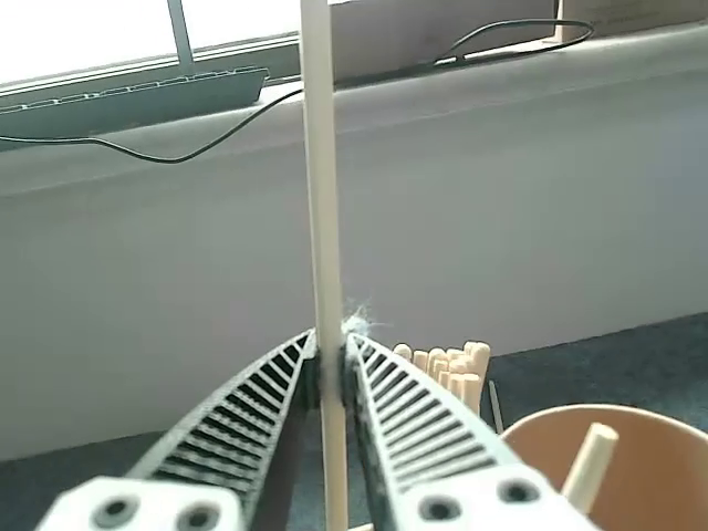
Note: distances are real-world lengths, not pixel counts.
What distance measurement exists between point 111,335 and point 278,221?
0.23 meters

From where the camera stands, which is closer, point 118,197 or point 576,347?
point 118,197

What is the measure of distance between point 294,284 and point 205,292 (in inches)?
3.81

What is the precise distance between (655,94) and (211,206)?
47.2 centimetres

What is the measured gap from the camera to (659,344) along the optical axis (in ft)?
1.87

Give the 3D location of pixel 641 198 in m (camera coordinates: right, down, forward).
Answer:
(0.324, -0.076, 0.566)

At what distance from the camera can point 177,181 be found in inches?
19.37

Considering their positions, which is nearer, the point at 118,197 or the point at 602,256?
the point at 118,197

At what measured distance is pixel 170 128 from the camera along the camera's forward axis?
1.535 ft

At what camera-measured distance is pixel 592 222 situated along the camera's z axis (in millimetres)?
570

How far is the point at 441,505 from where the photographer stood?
75 mm

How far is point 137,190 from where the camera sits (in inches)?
19.34

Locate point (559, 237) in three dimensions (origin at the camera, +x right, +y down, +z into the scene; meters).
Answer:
(0.235, -0.033, 0.573)

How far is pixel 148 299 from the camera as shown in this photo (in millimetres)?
538

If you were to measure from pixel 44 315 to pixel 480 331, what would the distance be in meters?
0.49

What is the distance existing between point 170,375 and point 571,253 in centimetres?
48.5

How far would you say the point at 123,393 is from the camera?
0.58m

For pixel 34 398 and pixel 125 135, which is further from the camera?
pixel 34 398

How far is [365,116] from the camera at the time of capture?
48.5 centimetres

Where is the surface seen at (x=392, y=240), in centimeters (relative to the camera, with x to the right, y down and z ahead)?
(4.2, -2.8, 54.7)

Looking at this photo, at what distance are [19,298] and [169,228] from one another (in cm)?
17.6
